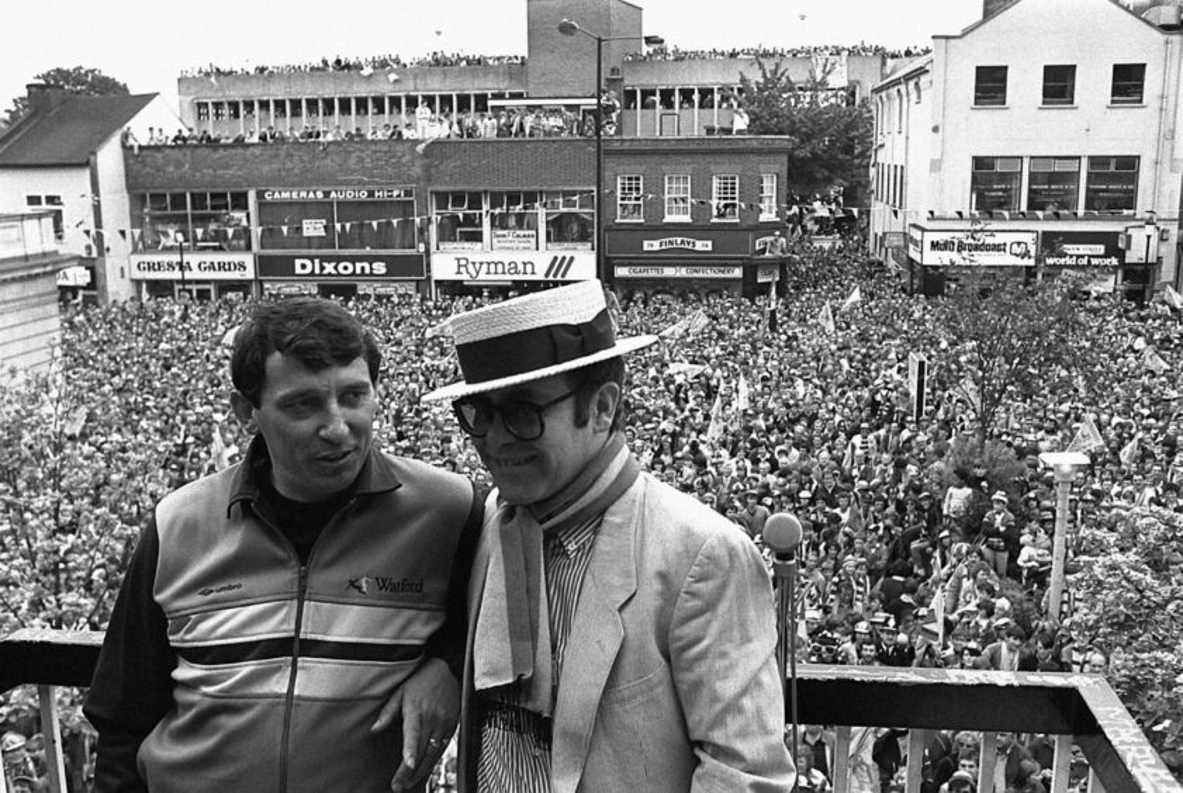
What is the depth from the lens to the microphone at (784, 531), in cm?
244.5
